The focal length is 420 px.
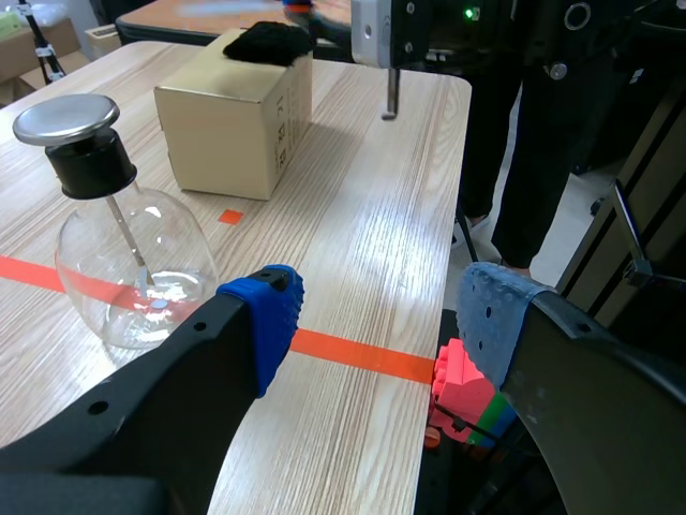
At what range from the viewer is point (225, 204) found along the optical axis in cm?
41.5

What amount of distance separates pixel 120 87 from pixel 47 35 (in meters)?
1.236

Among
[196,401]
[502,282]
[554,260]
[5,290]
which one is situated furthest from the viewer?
[554,260]

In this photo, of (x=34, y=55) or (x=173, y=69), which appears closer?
(x=173, y=69)

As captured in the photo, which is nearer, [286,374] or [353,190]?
[286,374]

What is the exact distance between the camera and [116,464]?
68 mm

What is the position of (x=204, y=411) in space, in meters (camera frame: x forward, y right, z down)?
(0.094, -0.032, 0.033)

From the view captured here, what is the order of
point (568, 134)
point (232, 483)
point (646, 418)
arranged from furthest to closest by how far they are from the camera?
point (568, 134), point (232, 483), point (646, 418)

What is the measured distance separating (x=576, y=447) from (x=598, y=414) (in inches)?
0.49

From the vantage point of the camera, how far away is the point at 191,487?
0.300 ft

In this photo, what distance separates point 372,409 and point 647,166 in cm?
20.0

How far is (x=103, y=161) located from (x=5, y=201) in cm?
28.3

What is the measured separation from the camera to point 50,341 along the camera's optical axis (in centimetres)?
30.2

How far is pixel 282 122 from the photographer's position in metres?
0.412

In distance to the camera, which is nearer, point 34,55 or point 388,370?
point 388,370

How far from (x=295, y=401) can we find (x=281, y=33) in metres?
0.346

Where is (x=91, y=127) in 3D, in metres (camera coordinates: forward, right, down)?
(0.204, -0.125, -0.068)

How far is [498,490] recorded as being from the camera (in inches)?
12.19

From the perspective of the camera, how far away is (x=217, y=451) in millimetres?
102

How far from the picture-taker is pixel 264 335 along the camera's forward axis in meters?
0.118

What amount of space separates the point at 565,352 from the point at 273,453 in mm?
208

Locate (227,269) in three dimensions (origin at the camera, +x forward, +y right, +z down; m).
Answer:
(0.356, -0.101, 0.004)

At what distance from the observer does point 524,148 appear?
0.904 meters
